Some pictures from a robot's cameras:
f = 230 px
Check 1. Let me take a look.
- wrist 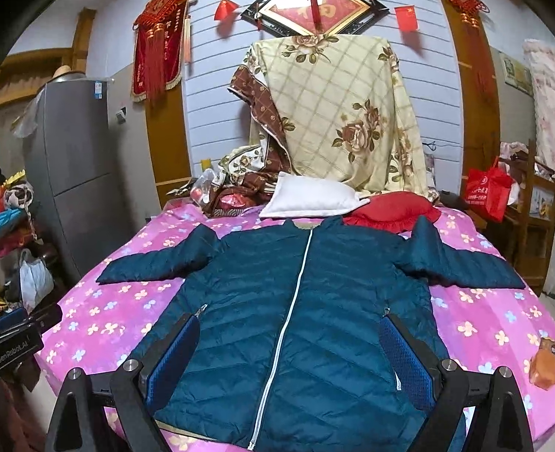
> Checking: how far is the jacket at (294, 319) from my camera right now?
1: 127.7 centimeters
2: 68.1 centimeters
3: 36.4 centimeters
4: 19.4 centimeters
3
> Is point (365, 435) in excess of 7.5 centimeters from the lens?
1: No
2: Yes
2
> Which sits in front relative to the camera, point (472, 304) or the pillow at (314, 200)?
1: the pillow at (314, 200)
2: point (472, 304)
2
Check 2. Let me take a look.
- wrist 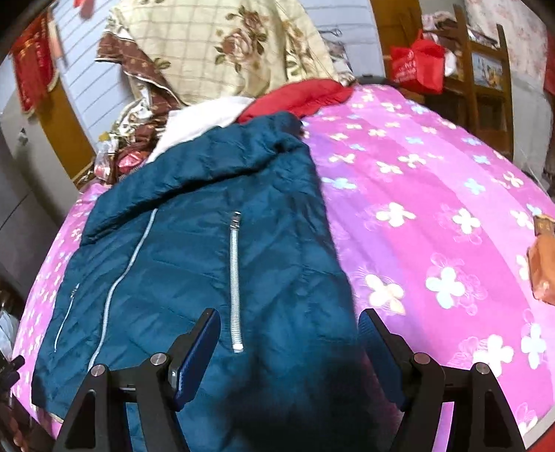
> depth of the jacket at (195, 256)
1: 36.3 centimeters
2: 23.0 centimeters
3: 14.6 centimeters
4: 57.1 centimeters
2
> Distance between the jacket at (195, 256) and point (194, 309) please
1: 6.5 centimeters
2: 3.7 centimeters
1
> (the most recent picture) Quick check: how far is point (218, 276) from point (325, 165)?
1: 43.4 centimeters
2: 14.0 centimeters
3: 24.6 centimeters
3
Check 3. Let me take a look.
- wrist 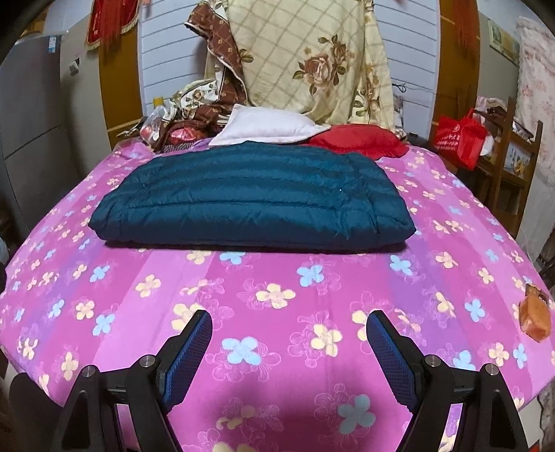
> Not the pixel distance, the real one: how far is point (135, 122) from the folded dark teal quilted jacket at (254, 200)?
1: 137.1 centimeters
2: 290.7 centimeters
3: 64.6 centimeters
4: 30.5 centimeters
1
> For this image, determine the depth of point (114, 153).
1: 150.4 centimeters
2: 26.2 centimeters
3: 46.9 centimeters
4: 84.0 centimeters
4
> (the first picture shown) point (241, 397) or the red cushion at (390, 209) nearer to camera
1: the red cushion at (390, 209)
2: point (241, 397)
2
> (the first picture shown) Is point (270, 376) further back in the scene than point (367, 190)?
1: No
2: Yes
1
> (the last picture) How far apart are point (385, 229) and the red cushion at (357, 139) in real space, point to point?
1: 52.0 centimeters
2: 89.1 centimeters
1
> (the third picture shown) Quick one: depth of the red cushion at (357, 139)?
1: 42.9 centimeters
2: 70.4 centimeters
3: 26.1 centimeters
2
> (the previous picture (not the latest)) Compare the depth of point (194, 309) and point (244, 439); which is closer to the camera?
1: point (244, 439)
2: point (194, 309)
1
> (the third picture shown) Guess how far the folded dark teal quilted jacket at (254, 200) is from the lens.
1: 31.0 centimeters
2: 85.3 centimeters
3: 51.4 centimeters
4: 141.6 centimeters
1
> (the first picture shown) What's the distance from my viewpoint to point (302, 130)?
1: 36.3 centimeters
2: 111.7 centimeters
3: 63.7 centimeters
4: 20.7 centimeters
2
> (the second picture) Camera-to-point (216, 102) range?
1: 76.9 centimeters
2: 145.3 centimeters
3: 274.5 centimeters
1
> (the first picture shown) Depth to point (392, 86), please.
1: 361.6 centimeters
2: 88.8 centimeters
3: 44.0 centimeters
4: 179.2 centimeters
2
